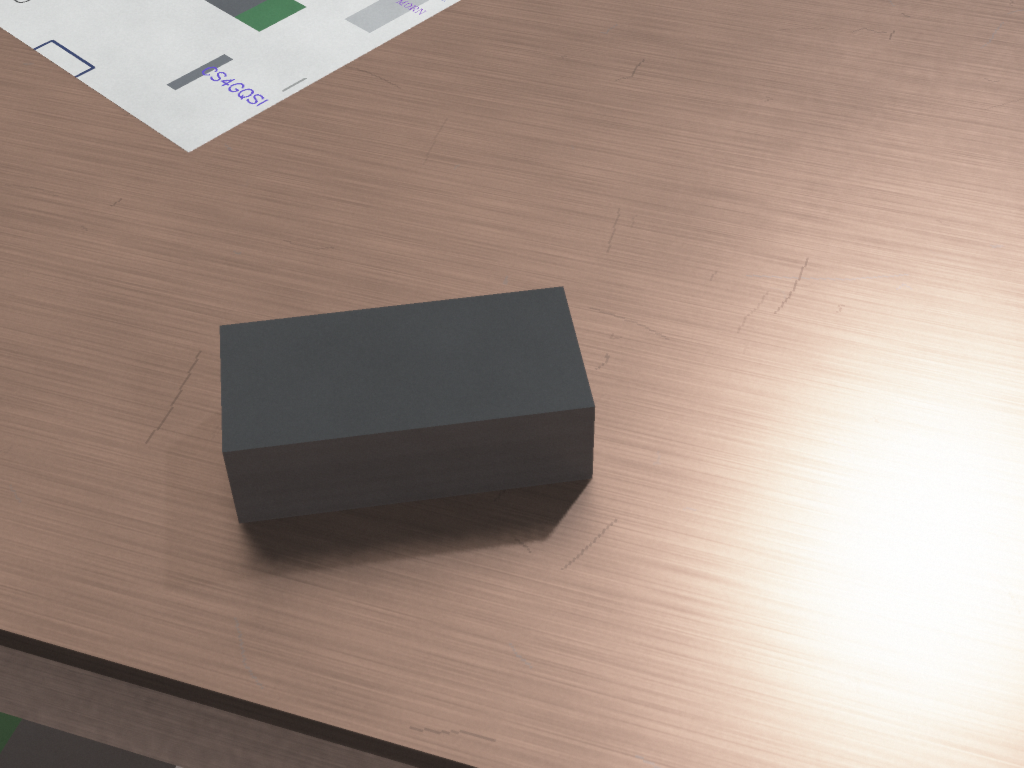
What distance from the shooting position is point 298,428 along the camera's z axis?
0.875 ft

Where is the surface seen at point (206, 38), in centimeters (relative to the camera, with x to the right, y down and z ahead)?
(-8.2, -9.2, 39.3)

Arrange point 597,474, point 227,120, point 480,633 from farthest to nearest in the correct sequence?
point 227,120 > point 597,474 > point 480,633

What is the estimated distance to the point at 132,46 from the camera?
0.391 meters

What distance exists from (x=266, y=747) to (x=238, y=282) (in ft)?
0.366

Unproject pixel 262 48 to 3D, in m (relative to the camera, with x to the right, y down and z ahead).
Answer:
(-0.066, -0.089, 0.389)

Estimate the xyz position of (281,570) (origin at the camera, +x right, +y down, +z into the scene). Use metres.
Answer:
(-0.042, 0.034, 0.270)

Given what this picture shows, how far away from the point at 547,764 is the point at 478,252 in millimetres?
129

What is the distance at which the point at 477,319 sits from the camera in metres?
0.286

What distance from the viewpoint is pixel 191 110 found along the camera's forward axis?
0.370 m

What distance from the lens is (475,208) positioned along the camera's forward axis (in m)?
0.342

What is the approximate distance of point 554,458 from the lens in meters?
0.278

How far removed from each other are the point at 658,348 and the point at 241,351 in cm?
8.7

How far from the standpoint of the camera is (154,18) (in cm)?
40.0

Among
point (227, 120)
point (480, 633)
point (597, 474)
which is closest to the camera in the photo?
point (480, 633)

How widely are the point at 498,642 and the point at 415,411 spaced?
0.045 meters

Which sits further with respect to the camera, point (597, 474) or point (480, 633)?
point (597, 474)

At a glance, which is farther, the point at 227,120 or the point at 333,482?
the point at 227,120

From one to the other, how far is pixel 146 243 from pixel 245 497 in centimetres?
8.9

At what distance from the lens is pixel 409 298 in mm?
321

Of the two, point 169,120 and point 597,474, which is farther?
point 169,120

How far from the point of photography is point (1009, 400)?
29.7cm

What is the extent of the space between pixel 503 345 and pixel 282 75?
13.6 cm
